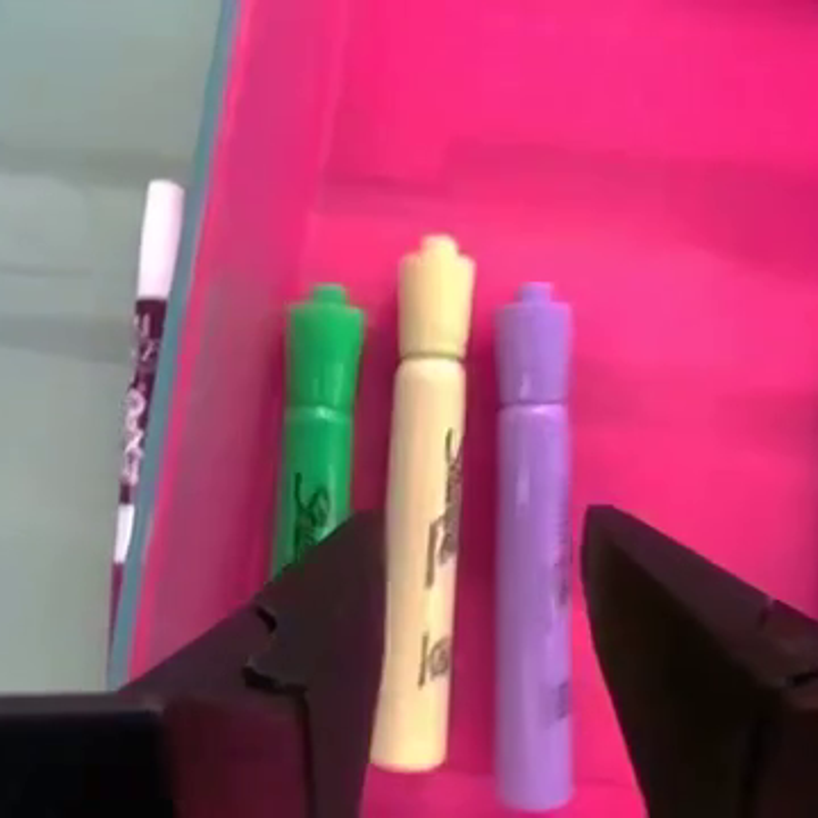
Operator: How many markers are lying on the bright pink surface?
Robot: There are three markers on the pink surface.
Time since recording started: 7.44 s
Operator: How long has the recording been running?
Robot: The recording has been running for 7.44 seconds.
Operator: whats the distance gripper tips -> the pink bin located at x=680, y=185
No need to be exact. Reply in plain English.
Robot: Straight-line range from the fingertips to the pink bin located at x=680, y=185: 0.13 m.
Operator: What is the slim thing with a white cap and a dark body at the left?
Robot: It is an Expo marker.
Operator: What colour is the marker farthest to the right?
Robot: Light purple
